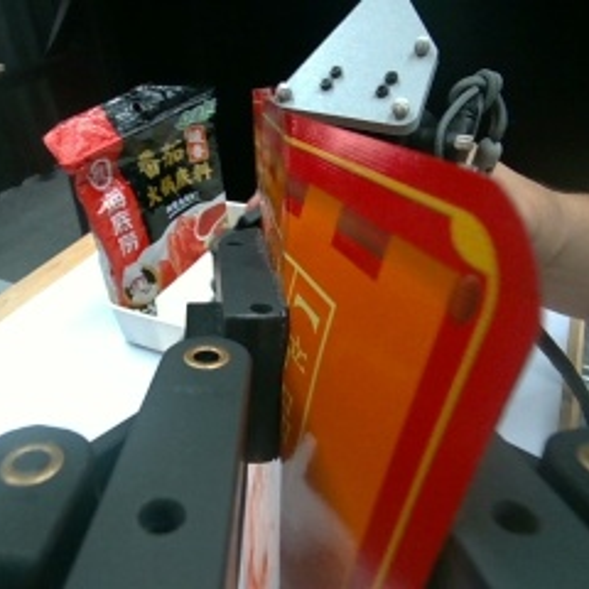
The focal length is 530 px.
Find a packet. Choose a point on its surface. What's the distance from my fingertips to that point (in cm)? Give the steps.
Where the fingertips would meet: pixel (254, 271), depth: about 10.8 cm
Packet: pixel (133, 148), depth: about 42.7 cm
Forward = object depth - fingertip depth = 42.7 - 10.8 = 31.9 cm
Right of the fingertips: about -8.2 cm
Down from the fingertips: about -11.3 cm
Distance = sqrt(forward^2 + right^2 + down^2) = sqrt(31.9^2 + (-8.2)^2 + (-11.3)^2) = 34.8 cm
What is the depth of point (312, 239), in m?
0.082
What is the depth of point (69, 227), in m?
2.204
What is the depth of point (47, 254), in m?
2.023
